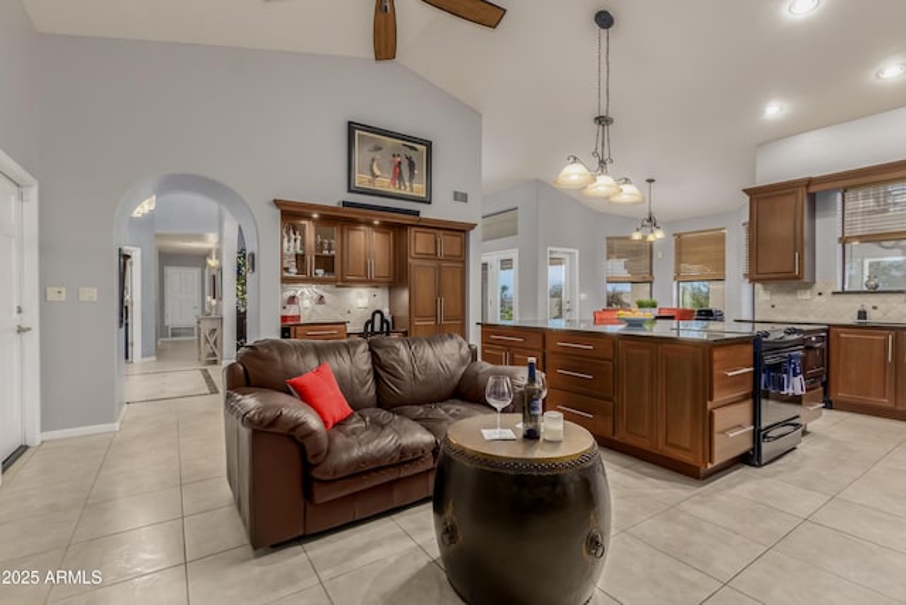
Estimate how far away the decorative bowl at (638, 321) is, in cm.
362.6
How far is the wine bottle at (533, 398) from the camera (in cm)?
177.2
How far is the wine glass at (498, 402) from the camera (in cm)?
183.9
